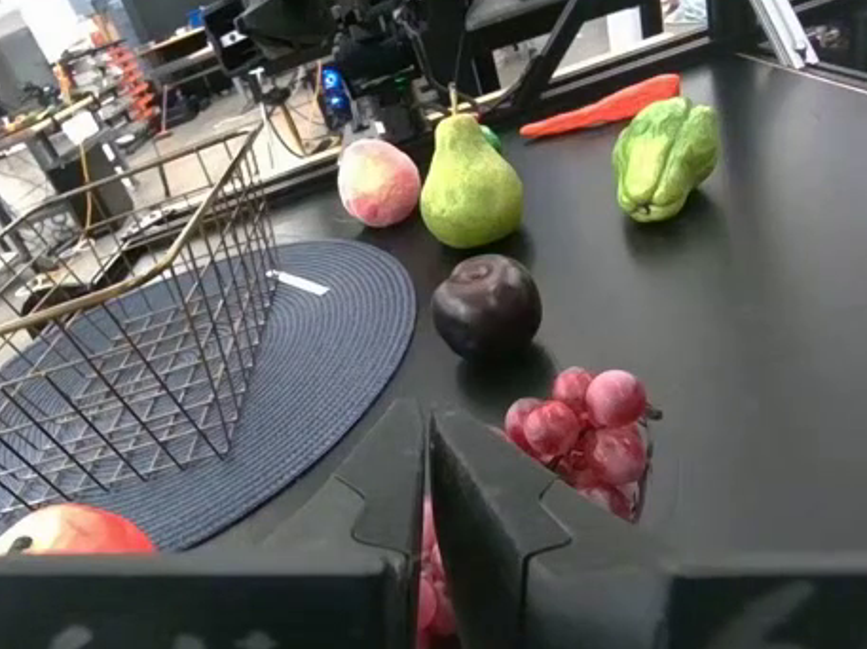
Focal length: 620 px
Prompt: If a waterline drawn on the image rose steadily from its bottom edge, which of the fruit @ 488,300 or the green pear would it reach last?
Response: The green pear.

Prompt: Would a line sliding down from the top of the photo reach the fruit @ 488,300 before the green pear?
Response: No.

